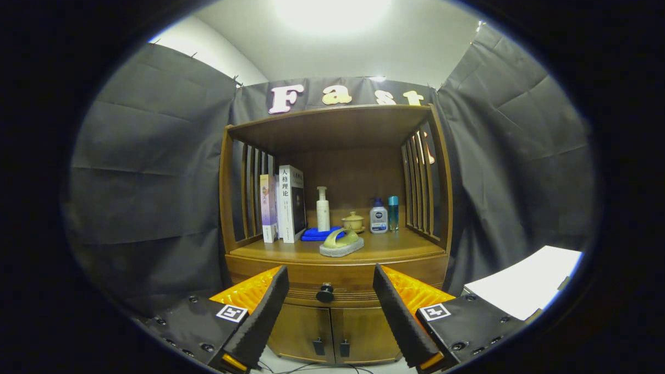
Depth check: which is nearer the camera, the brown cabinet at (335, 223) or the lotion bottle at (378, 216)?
The lotion bottle.

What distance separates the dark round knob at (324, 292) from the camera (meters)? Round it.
0.32 meters.

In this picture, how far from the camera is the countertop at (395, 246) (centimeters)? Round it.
42 centimeters.

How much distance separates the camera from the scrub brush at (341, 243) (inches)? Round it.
16 inches.

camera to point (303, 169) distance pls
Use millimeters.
747 millimeters.

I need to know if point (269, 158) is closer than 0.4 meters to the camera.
No.

